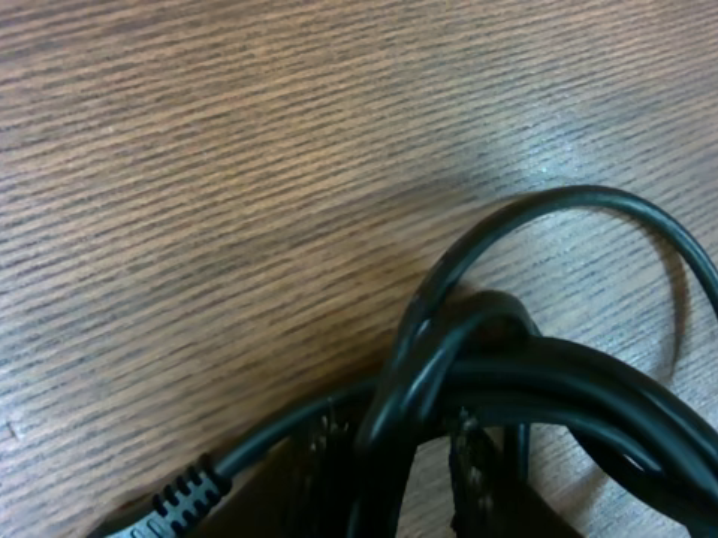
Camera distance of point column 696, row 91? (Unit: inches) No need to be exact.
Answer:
approx. 5 inches
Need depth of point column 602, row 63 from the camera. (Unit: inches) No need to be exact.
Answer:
approx. 5 inches
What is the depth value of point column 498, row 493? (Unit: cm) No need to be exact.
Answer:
approx. 6 centimetres
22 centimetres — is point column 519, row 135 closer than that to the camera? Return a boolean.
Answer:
true
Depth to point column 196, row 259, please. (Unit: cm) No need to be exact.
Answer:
approx. 10 centimetres
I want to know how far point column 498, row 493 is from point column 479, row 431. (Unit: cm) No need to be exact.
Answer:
approx. 2 centimetres
